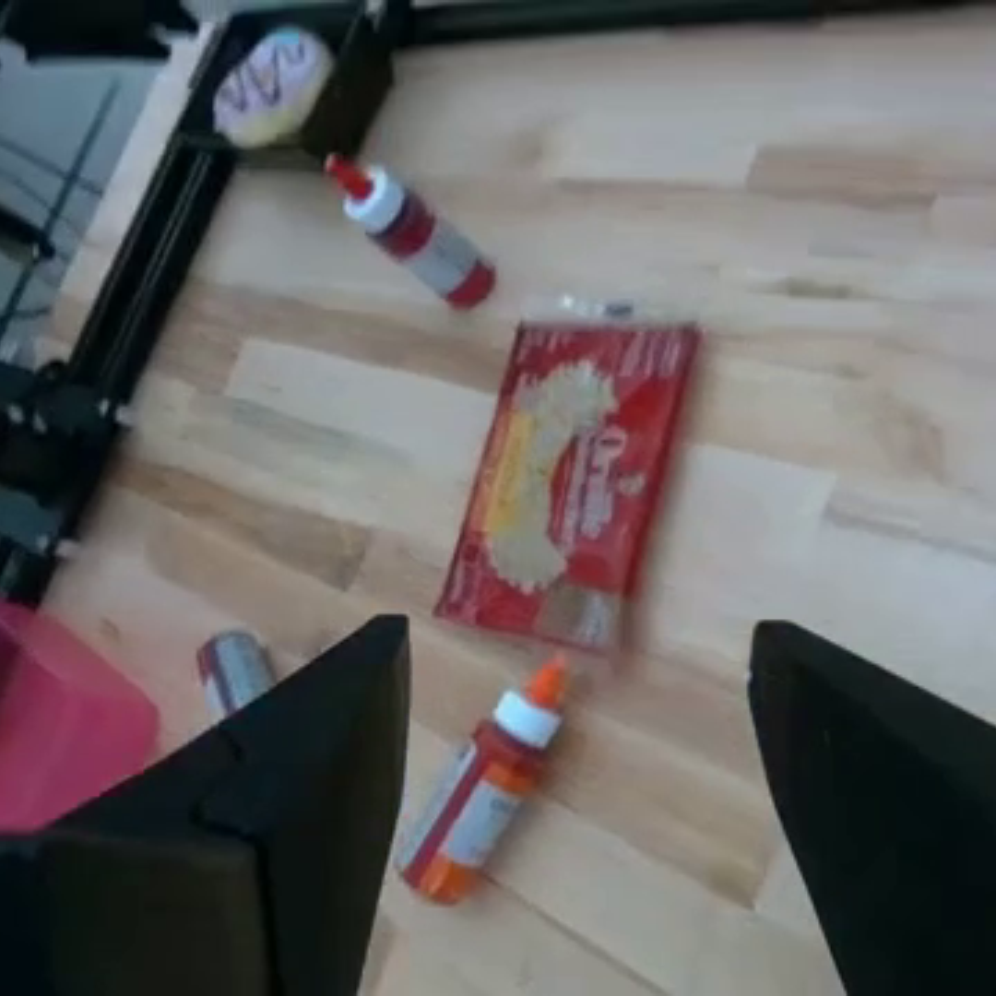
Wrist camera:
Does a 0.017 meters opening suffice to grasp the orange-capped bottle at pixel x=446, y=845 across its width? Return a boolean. false
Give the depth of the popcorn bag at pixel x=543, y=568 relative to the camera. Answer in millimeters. 423 millimeters
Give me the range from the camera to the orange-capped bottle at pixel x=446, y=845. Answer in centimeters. 38.8 centimeters
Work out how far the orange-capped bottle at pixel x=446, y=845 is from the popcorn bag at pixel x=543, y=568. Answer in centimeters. 13.0 centimeters
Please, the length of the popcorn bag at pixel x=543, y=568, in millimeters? 159 millimeters
